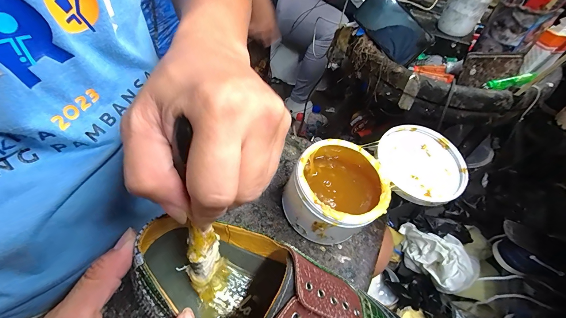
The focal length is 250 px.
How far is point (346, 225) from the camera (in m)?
0.280
